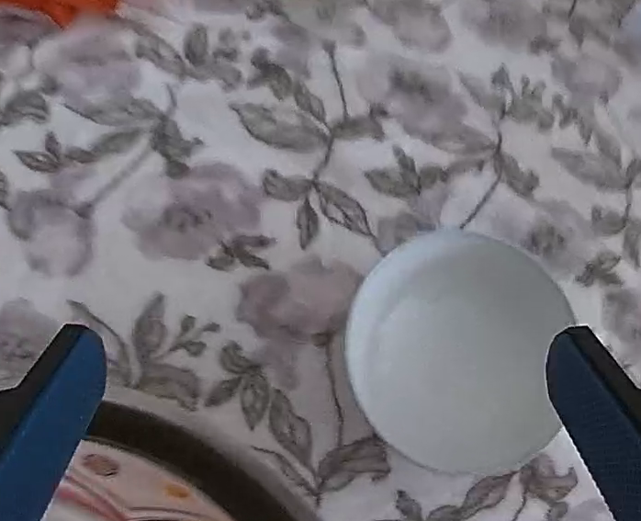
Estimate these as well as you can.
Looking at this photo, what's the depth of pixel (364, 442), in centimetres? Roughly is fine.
around 27 cm
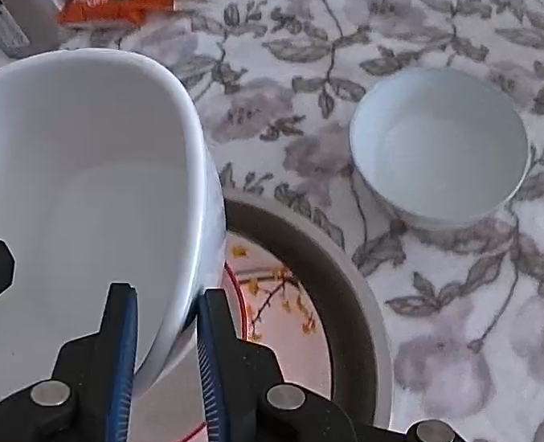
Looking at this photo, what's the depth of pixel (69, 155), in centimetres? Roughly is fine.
around 17 cm
